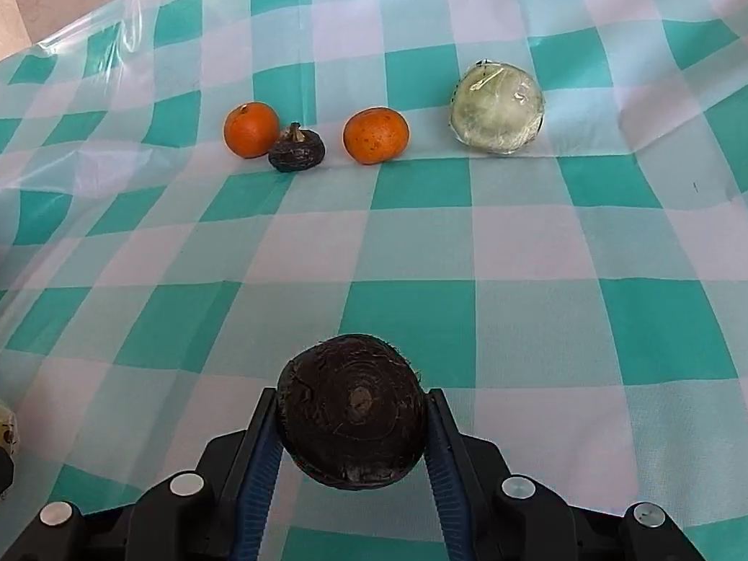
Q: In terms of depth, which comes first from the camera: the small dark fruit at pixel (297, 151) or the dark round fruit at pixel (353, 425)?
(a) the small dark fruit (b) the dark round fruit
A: b
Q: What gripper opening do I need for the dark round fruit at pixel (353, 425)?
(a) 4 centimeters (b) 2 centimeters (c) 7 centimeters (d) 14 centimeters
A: a
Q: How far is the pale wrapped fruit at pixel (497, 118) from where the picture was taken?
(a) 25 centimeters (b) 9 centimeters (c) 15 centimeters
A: a
